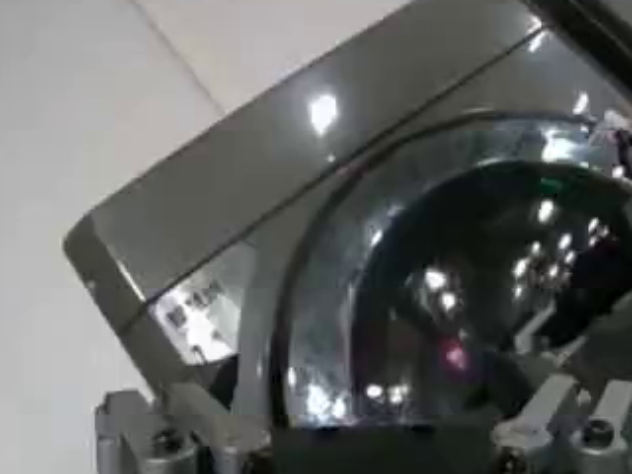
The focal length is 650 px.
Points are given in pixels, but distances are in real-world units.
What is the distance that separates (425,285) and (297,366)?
6.73 inches

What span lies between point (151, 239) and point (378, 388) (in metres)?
0.297

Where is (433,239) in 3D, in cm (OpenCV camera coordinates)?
(13.3, 0.3, 73.0)

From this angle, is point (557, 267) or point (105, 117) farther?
point (105, 117)

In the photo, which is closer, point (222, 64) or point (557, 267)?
point (557, 267)

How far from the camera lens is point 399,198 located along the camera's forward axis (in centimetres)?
72.3

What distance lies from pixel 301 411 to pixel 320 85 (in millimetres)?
384

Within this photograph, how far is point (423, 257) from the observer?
0.726 meters

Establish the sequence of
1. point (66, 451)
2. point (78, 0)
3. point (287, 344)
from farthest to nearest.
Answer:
1. point (78, 0)
2. point (66, 451)
3. point (287, 344)

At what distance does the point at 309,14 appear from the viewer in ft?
6.239

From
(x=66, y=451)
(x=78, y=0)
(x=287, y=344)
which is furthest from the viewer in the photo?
(x=78, y=0)

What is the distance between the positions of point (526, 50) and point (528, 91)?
6.3cm

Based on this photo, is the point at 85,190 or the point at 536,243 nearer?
the point at 536,243

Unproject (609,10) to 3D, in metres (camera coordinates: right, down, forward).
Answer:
(0.388, -0.299, 0.837)

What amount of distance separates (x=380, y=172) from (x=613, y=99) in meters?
0.310

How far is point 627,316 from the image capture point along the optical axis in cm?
69.4

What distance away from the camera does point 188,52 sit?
1.857m

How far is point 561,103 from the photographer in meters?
0.777

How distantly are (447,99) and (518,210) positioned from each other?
0.522ft

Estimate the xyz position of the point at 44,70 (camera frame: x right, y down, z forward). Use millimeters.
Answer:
(-762, -470, 1839)

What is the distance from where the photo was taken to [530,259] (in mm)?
736

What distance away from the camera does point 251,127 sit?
77.2 centimetres

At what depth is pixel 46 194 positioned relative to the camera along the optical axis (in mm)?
1698
